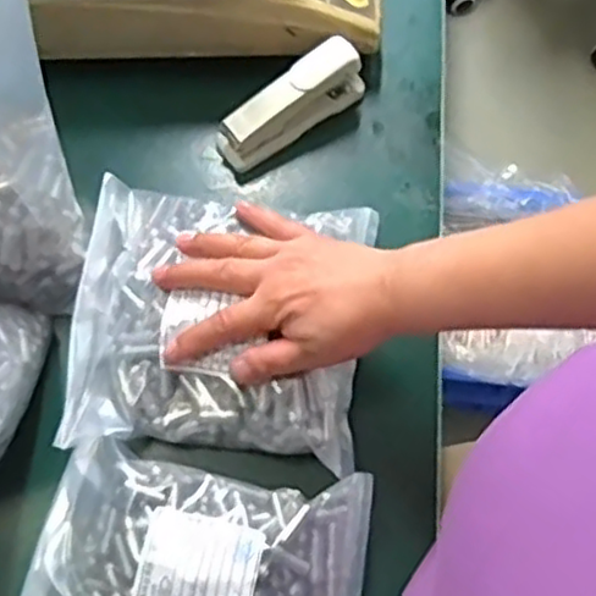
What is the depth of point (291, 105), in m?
0.58
